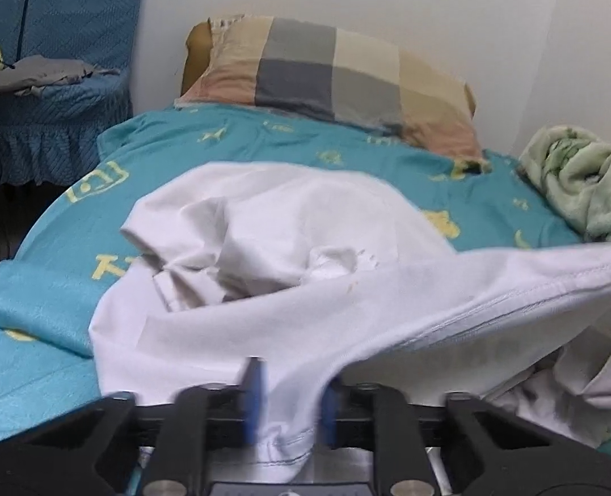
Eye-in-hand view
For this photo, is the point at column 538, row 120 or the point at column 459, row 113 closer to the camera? the point at column 459, row 113
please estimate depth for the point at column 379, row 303 15.3 centimeters
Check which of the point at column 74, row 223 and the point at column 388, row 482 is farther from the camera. the point at column 74, row 223
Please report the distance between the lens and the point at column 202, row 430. 7.7 centimeters
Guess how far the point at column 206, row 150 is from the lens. 56.4 centimeters
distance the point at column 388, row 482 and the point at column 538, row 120 151.1 centimeters
